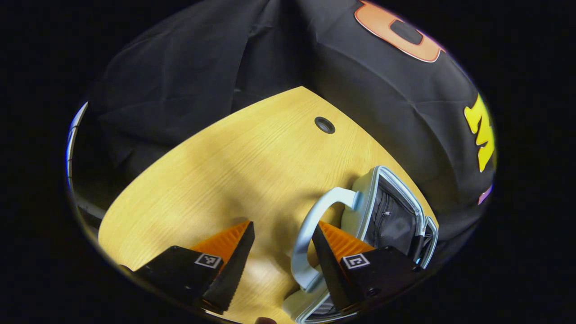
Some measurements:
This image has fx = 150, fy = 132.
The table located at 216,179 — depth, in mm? 160 mm.
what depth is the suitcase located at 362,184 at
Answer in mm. 193 mm.
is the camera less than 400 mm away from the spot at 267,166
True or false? True.
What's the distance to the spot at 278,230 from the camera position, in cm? 15.7 cm.
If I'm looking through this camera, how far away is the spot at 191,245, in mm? 105 mm.
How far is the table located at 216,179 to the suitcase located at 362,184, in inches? 8.0 in.
